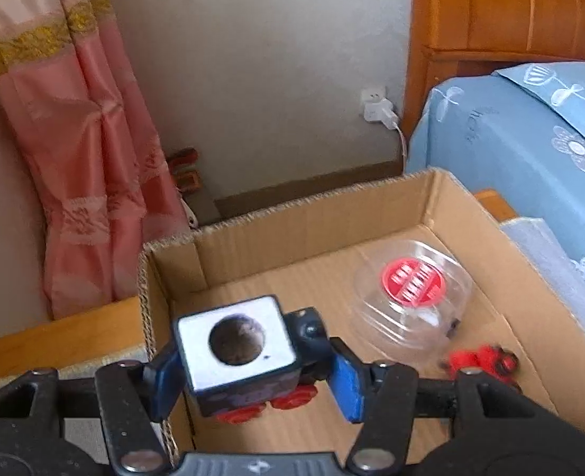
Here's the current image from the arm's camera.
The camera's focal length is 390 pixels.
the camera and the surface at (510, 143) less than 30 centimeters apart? Nope.
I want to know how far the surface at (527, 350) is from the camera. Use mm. About 251 millimeters.
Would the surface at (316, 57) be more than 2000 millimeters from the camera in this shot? Nope.
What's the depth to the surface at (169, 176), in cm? About 78.1 centimeters.
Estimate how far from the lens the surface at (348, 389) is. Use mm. About 106 millimeters.
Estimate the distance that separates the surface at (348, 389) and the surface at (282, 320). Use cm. About 2.9 centimeters.
